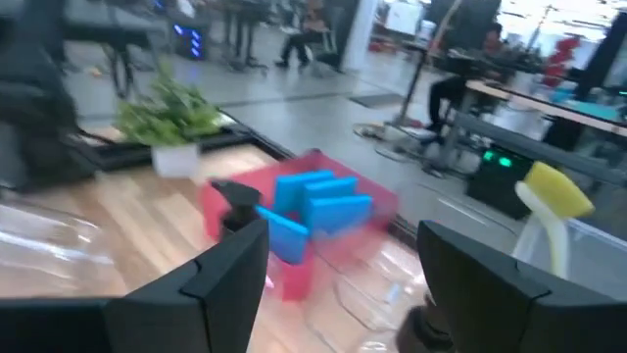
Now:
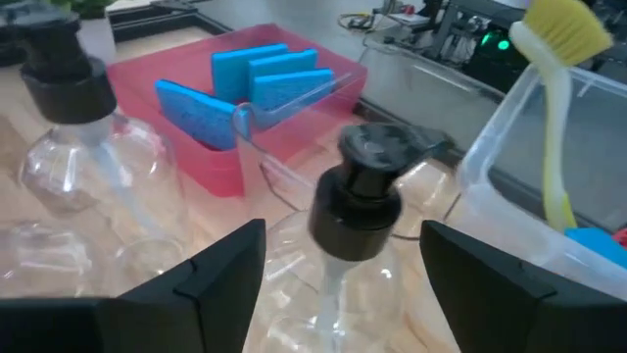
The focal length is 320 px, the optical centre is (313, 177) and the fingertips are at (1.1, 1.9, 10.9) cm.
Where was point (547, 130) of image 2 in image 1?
[554, 269]
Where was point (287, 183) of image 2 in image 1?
[356, 300]
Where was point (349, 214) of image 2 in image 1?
[428, 341]
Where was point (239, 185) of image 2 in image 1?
[301, 294]
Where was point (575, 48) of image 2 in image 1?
[566, 208]
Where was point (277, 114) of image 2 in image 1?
[335, 236]
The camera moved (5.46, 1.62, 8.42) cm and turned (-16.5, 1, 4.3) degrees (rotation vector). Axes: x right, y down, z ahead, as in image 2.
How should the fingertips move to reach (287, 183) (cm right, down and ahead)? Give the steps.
In image 1: (356, 300)
Lens distortion: small
Without the rotation = (356, 300) rotated by (16.5, -1, -4.3) degrees = (353, 199)
Parallax in x = 353 − 287 = 66 px
Pixels from centre = 353 − 313 = 40 px
Depth = (focal length × move right − pixels from centre × move ahead) / parallax = (320 × 5.46 − 40 × 8.42) / 66 = (1747.2 − 336.8) / 66 = 1410.4 / 66 = 21.4 cm
Right of the camera = (x − centre x) × depth / focal length = (287 − 313) × 21.4 / 320 = -1.7 cm
Down from the camera = (y − centre y) × depth / focal length = (183 − 177) × 21.4 / 320 = 0.4 cm
From the fingertips = (right, down, depth) − fingertips = (-1.7, 0.4, 21.4) − (1.1, 1.9, 10.9) = (-2.8, -1.5, 10.5) cm
Would closing now pinch that exact spot? no
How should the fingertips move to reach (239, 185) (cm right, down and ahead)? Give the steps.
In image 1: (301, 294)
Lens distortion: small
Without the rotation = (301, 294) rotated by (16.5, -1, -4.3) degrees = (301, 198)
Parallax in x = 301 − 239 = 62 px
Pixels from centre = 301 − 313 = -12 px
Depth = (focal length × move right − pixels from centre × move ahead) / parallax = (320 × 5.46 − (-12) × 8.42) / 62 = (1747.2 − (-101.04)) / 62 = 1848.24 / 62 = 29.8 cm
Right of the camera = (x − centre x) × depth / focal length = (239 − 313) × 29.8 / 320 = -6.9 cm
Down from the camera = (y − centre y) × depth / focal length = (185 − 177) × 29.8 / 320 = 0.7 cm
From the fingertips = (right, down, depth) − fingertips = (-6.9, 0.7, 29.8) − (1.1, 1.9, 10.9) = (-8.0, -1.2, 18.9) cm
Would closing now pinch that exact spot? no
